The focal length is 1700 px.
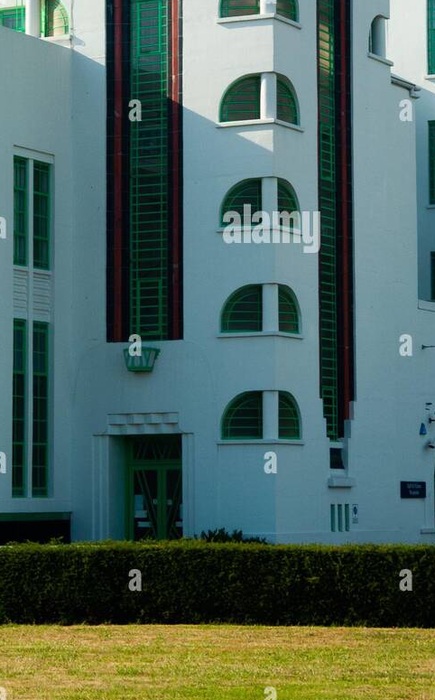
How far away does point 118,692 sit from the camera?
18229 millimetres

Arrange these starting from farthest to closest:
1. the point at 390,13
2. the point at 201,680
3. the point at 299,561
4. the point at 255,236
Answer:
the point at 390,13, the point at 255,236, the point at 299,561, the point at 201,680

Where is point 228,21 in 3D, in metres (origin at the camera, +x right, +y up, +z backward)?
(0.23, 6.78, -34.92)

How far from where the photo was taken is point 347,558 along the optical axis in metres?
25.0

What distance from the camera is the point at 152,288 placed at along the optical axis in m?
35.3

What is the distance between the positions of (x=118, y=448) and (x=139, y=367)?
6.18 feet

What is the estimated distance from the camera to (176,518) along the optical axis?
35.3m

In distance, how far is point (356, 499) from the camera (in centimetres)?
3689

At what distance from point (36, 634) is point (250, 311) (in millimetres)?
11597

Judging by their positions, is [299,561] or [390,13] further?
[390,13]

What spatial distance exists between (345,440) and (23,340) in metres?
7.49

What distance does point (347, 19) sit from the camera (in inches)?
1497

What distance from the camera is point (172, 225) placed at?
35122mm

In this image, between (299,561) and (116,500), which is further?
(116,500)

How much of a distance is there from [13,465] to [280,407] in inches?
218

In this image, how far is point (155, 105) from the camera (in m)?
35.5

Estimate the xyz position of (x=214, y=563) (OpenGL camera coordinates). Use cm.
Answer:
(-4, -318, -2566)

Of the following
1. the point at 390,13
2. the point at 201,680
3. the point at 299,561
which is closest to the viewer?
the point at 201,680

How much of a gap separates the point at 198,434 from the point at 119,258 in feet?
13.2

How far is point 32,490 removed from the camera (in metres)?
34.2

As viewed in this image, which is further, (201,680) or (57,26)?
(57,26)

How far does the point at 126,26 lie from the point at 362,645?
57.2 ft

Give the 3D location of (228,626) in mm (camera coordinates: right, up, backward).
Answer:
(169, -4045, -25191)
